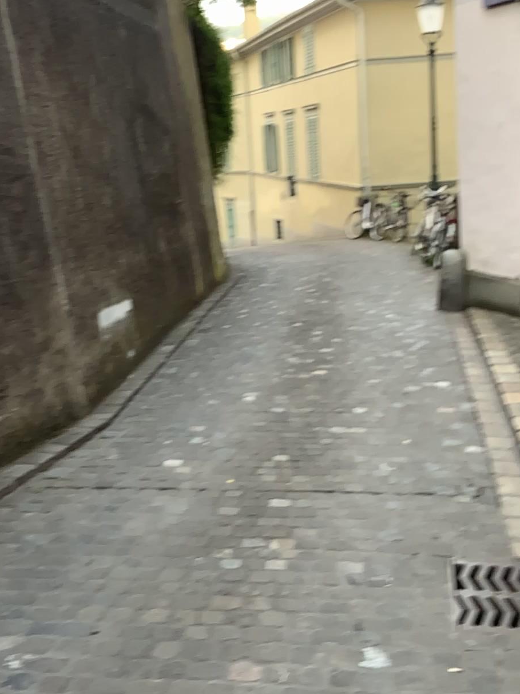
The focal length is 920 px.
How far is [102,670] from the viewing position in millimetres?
2705

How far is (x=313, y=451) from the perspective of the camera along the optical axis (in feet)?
15.1

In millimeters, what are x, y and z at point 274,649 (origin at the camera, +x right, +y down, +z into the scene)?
(43, 900, 2803)

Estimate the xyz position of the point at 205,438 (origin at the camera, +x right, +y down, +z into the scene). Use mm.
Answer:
(-285, 480, 4869)

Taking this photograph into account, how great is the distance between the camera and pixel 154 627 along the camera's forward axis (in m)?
2.95

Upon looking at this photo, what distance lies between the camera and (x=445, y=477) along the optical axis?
418 cm

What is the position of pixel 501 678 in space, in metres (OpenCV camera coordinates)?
(0.67, 0.91, 2.60)

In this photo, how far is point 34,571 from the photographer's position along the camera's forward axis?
3.38 meters

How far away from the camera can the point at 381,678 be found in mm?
2620

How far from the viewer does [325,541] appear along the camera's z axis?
3.56m

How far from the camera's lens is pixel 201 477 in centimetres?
430

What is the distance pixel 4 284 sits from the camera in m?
4.66
